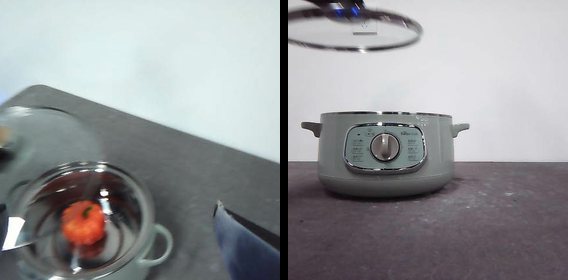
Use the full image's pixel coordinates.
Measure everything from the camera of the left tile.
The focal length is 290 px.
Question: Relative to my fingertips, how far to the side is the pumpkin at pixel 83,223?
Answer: 4.7 centimeters to the left.

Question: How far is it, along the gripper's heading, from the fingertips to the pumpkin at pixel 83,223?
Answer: Approximately 30.9 centimeters.

